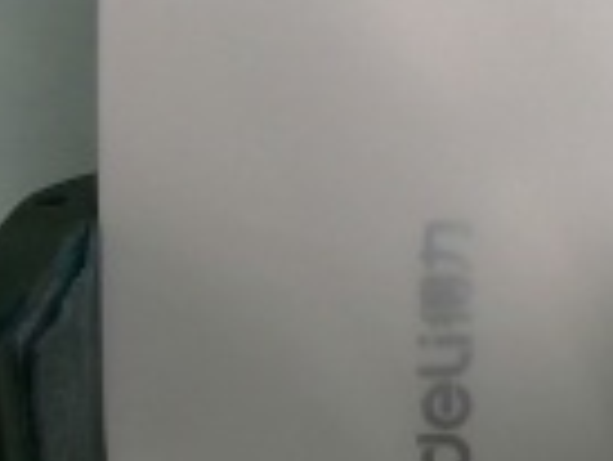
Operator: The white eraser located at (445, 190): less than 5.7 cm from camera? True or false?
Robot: false
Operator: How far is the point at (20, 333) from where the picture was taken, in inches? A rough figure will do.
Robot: 3 in
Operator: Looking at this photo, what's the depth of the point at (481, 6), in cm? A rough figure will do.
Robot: 9 cm
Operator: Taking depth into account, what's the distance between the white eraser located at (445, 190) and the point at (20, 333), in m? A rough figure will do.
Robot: 0.04 m
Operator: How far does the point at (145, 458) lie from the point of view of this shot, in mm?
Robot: 91 mm
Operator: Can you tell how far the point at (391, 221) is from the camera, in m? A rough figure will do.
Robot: 0.09 m
